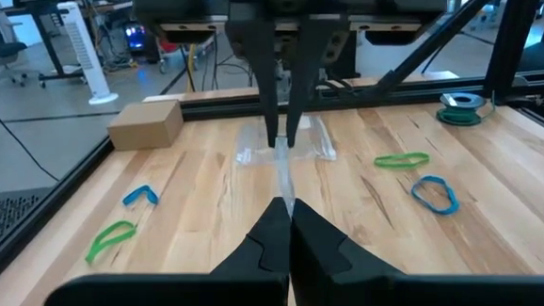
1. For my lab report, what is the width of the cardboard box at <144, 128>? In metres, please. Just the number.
0.133
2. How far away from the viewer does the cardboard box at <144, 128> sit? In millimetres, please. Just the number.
529
